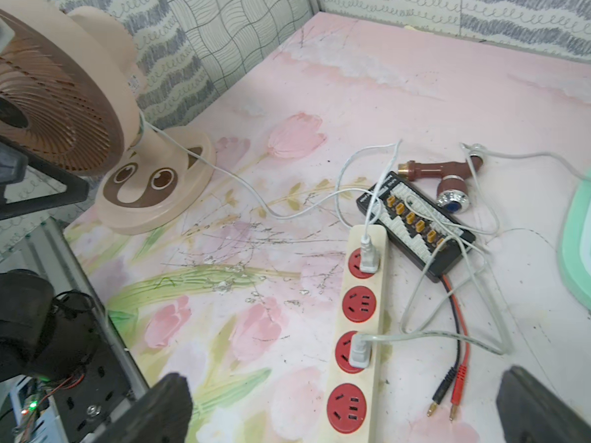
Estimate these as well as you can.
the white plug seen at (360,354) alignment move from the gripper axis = Right by 17 mm, down by 177 mm
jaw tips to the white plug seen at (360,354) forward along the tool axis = 156 mm
